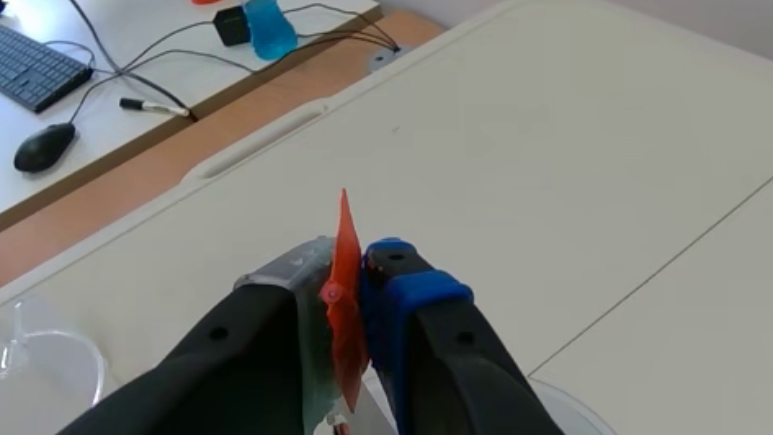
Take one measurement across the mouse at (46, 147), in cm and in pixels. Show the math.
Physical span ≈ 9.0 cm
Opposite edges: (14, 164), (75, 133)
Span in pixels = √((75 − 14)² + (164 − 133)²) = 68 px
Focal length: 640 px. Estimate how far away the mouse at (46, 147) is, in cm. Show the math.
Distance = focal length × physical span / span in pixels = 640 × 9.0 / 68 = 84.7 cm
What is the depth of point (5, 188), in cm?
86.9
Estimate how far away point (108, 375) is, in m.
0.342
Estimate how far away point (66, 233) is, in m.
0.790
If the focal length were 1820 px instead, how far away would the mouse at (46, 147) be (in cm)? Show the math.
Distance = focal length × physical span / span in pixels = 1820 × 9.0 / 68 = 240.9 cm
